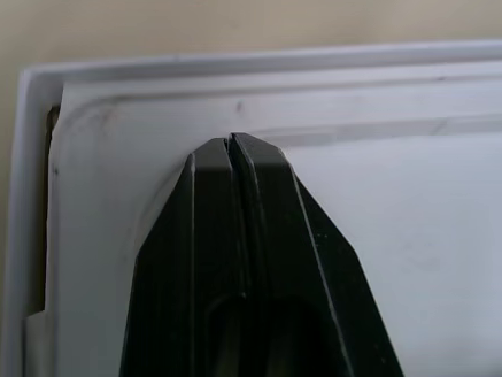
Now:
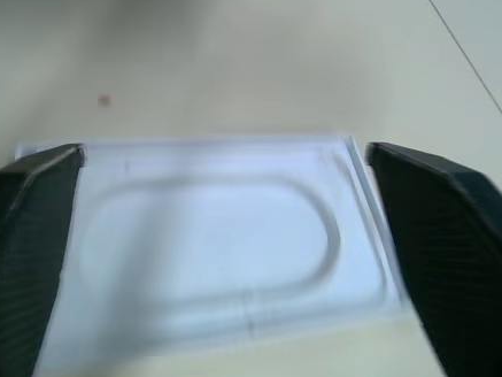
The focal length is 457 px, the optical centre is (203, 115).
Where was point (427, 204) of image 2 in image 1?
on the gripper
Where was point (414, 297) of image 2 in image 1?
on the gripper
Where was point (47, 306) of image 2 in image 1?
on the gripper
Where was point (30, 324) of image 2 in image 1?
on the gripper
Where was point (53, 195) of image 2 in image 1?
on the gripper
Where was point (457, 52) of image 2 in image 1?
out of view
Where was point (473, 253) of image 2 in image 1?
on the gripper
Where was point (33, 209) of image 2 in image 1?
on the gripper
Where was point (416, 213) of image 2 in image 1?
on the gripper
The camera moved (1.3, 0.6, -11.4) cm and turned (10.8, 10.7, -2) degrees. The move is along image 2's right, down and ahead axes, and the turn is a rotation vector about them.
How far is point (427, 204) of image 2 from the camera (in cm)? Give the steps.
Match in image 1: it moves with the camera, so can't triangulate
Estimated depth ≈ 7.7 cm
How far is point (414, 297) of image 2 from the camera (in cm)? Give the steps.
Match in image 1: it moves with the camera, so can't triangulate
Estimated depth ≈ 8.1 cm
